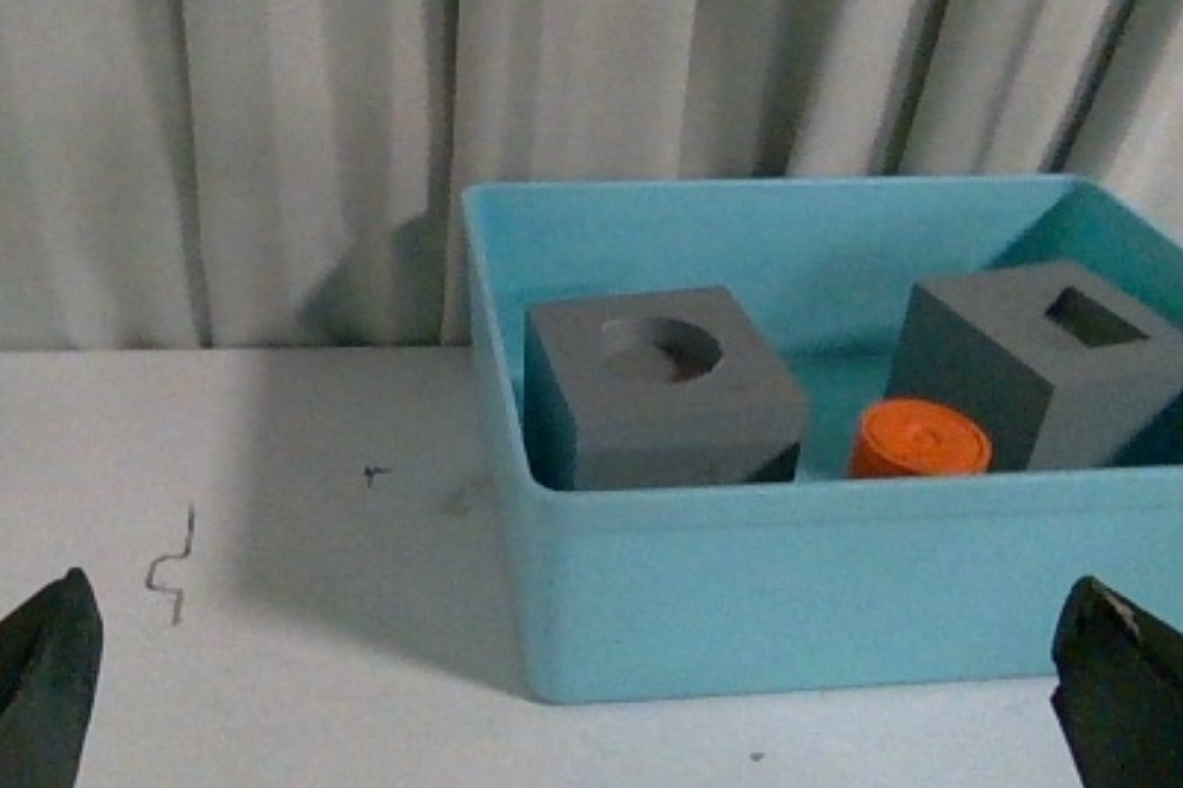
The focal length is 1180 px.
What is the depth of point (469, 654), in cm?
44.3
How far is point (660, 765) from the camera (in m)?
0.40
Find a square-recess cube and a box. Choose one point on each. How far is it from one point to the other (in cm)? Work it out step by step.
Square-recess cube: at (1072, 371), depth ≈ 45.7 cm
Box: at (810, 583), depth ≈ 39.3 cm
Gap in the image plane ≈ 14.1 cm
Depth gap = 45.7 - 39.3 = 6.4 cm
Straight-line distance = √(gap in the image plane² + depth gap²) = √(14.1² + 6.4²) = 15.5 cm
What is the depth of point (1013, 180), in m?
0.55
